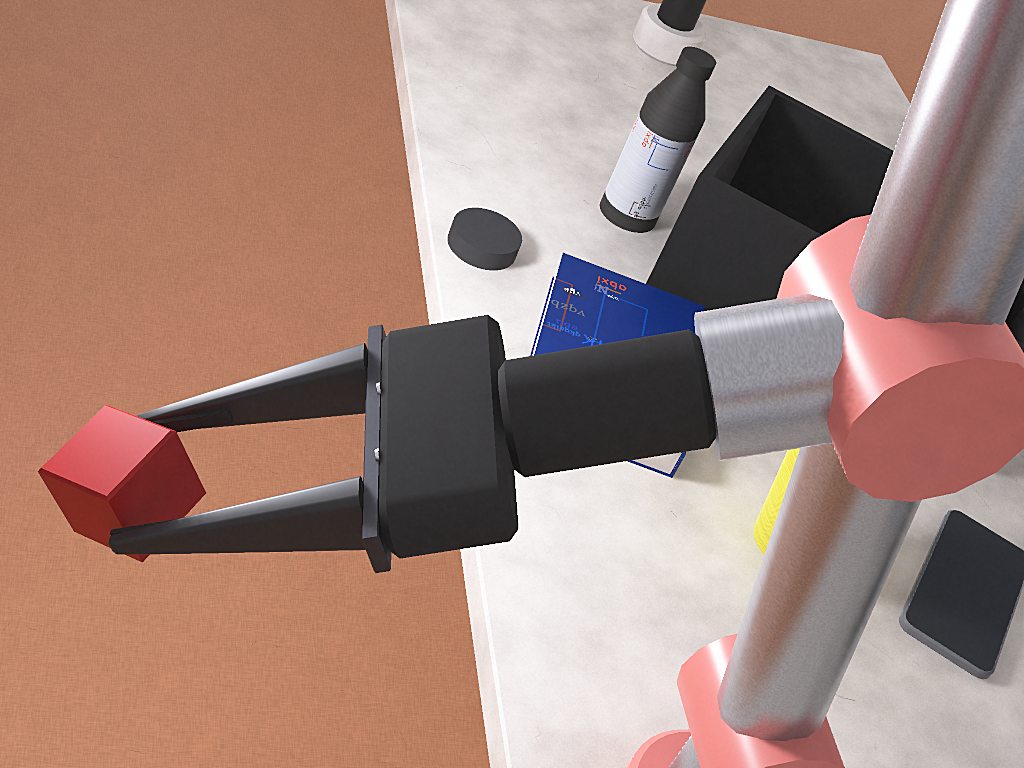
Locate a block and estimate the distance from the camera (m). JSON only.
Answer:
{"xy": [121, 476], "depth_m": 0.494}

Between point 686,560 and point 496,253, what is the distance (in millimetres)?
302

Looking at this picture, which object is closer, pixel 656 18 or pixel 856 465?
pixel 856 465

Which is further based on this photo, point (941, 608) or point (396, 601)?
point (396, 601)

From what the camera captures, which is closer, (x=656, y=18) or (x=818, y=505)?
(x=818, y=505)

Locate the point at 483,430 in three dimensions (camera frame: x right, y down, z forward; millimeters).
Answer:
(-10, 16, 487)

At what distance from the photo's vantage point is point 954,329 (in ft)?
1.489

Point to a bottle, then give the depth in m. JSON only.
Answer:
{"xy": [659, 144], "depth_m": 1.161}

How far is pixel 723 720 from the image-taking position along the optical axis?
2.303 ft

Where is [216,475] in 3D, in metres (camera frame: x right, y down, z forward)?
(-0.360, 0.111, 1.699)

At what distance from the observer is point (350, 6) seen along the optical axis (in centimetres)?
262.3

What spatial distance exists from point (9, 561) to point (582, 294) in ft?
2.586

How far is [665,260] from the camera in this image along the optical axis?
1.137 meters

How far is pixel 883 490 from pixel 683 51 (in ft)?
2.348

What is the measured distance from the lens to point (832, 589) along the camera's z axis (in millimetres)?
599

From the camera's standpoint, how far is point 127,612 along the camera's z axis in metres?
1.521

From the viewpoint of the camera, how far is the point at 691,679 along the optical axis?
0.731 meters

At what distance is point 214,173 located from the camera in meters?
2.127

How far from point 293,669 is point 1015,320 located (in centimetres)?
83.5
